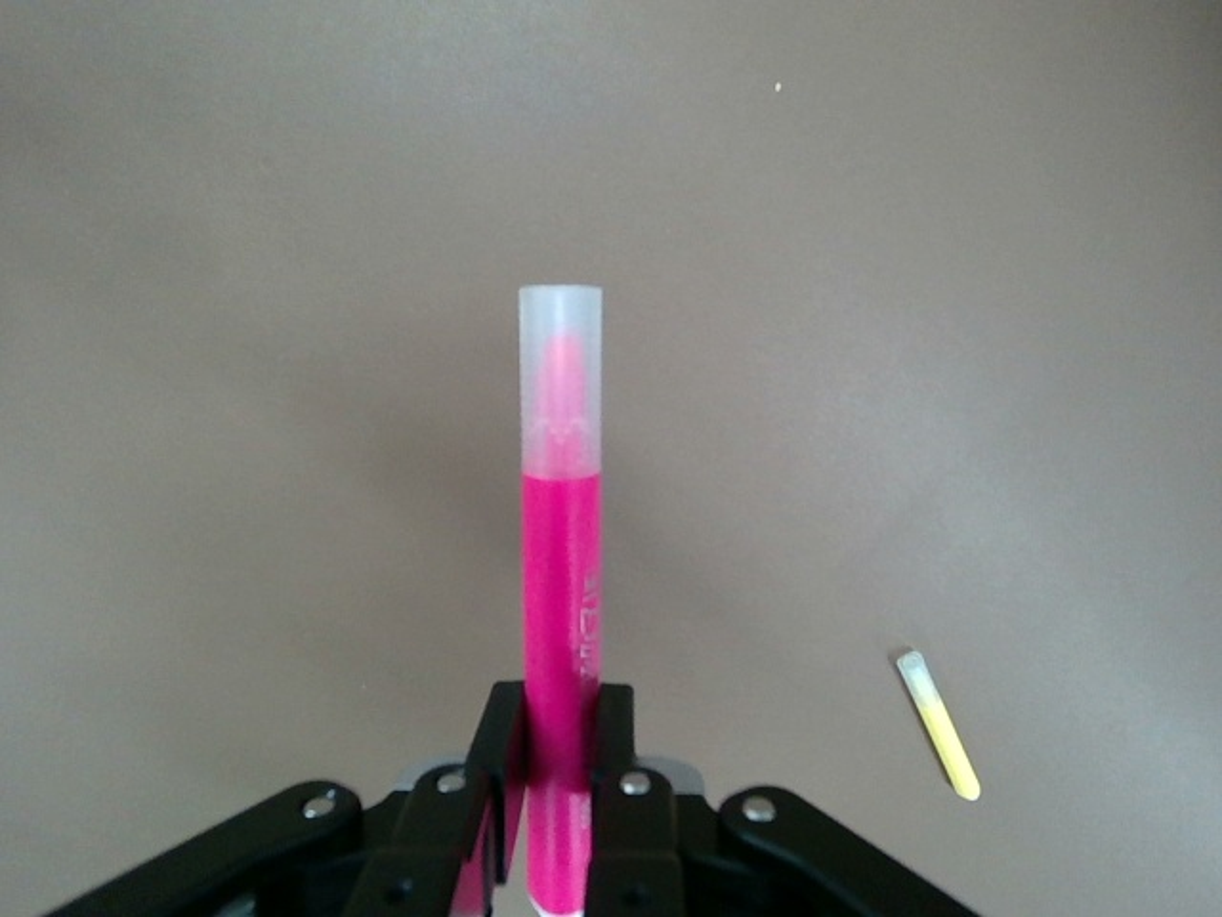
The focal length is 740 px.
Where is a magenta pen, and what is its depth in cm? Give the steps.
Location: (562, 575)
Edges: (524, 600), (600, 600)
Apparent size = 600 - 524 = 76 px
Actual size ~ 1.5 cm
Depth = focal length * actual size / apparent size = 740 * 1.5 / 76 = 14.6 cm
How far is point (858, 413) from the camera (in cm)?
38.1
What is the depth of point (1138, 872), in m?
0.568
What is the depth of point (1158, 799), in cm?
54.0
